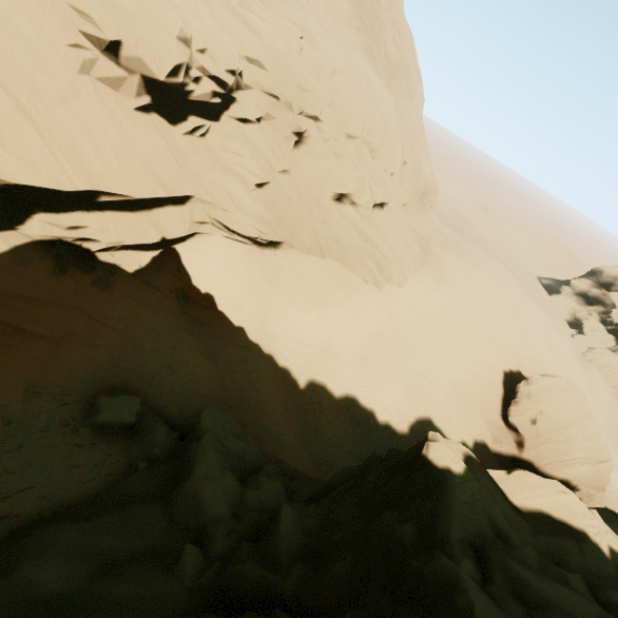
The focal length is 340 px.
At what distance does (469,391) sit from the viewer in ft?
94.0

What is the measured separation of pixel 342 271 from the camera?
83.7 feet

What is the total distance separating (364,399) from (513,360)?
67.8ft

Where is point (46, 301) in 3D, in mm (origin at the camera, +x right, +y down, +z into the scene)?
(-9912, -291, 12952)

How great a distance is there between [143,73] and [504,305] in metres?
42.0

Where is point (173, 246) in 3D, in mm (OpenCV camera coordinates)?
(-7454, -3448, 18782)

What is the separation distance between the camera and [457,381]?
93.4 feet

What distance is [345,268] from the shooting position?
84.5ft

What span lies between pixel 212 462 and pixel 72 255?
10.4m

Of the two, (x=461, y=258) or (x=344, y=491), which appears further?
(x=461, y=258)

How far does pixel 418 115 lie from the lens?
109 ft

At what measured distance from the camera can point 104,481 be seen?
35.8 ft

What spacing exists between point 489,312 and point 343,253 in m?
22.0

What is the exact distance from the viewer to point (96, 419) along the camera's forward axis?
11.8 metres

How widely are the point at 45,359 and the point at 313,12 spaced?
2390 centimetres

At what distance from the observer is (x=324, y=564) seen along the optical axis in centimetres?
818

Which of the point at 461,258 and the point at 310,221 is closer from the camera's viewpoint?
the point at 310,221

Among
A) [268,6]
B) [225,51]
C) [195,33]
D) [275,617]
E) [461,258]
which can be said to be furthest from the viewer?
[461,258]

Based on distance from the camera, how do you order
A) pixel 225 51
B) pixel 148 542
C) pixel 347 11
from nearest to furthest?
pixel 148 542 < pixel 225 51 < pixel 347 11

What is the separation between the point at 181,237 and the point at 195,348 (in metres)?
6.35

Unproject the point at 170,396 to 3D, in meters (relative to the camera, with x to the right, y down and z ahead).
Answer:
(-5.94, 3.74, 14.54)

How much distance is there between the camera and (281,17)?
60.9ft

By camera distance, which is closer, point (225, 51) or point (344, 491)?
point (344, 491)
